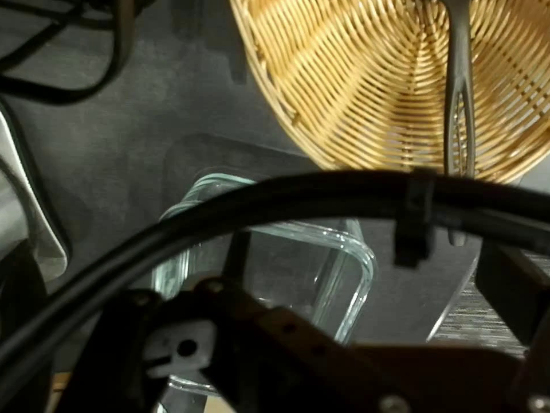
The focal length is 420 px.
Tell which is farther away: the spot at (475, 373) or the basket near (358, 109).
The basket near (358, 109).
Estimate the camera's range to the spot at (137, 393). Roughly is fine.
81 millimetres.
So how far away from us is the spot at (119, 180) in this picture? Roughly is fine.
294 millimetres.
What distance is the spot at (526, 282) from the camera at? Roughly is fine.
126 millimetres.
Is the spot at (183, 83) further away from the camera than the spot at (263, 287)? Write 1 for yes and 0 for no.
0
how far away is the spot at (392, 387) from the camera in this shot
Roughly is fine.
71 millimetres.
